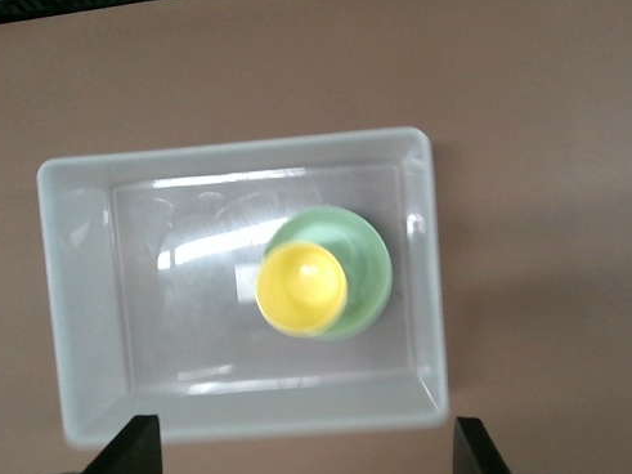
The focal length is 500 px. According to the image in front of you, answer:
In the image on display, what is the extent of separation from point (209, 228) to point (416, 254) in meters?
0.207

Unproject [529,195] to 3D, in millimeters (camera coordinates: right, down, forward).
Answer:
(212, -41, 485)

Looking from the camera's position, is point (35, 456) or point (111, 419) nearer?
point (111, 419)

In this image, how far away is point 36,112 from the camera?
515 millimetres

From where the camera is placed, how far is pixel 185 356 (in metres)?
0.509

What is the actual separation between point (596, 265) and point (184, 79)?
44.9 cm

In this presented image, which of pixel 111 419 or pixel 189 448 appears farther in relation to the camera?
pixel 189 448

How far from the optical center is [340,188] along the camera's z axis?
498 mm

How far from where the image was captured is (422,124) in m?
0.491

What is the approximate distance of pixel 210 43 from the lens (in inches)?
19.84

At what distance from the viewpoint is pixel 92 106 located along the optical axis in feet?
1.679

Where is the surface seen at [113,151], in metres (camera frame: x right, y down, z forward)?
(-0.201, -0.085, 0.510)

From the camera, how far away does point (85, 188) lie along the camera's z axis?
46.9cm

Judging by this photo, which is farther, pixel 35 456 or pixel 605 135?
pixel 35 456

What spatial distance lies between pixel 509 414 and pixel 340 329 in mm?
202

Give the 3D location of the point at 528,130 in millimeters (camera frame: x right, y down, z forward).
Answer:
(209, -104, 485)

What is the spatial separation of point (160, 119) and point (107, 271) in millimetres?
159

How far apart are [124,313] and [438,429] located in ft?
1.116

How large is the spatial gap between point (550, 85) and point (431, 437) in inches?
14.56

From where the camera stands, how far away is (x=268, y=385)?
50.4cm

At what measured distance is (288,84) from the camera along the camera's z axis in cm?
49.9
